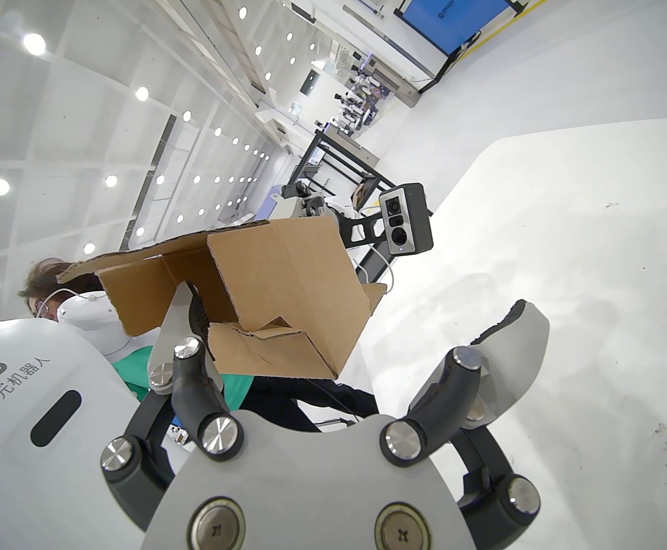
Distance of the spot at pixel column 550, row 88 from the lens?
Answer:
1.329 meters
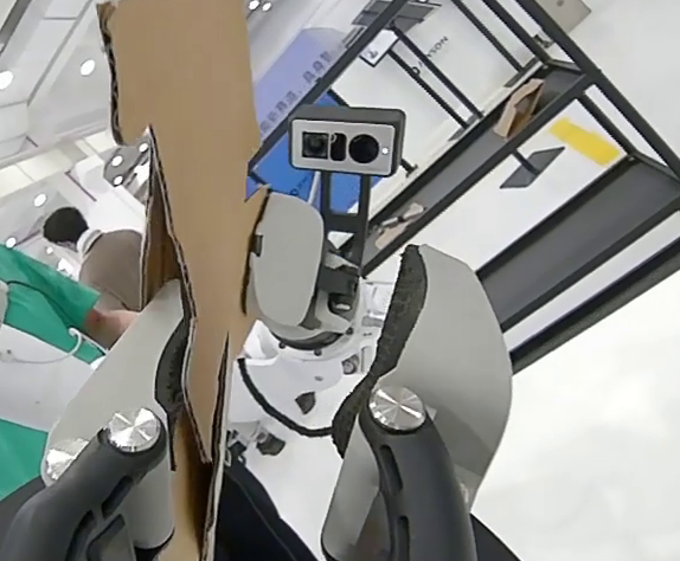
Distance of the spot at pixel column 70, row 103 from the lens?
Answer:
5.425 meters
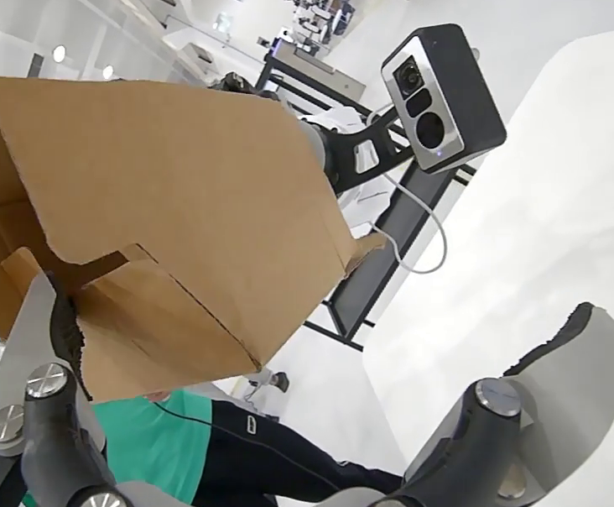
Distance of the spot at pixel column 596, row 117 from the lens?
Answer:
0.499 meters
